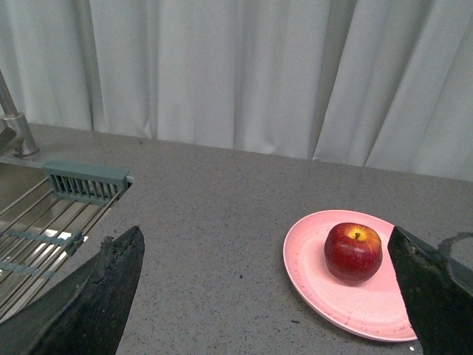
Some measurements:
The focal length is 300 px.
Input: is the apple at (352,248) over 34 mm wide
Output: Yes.
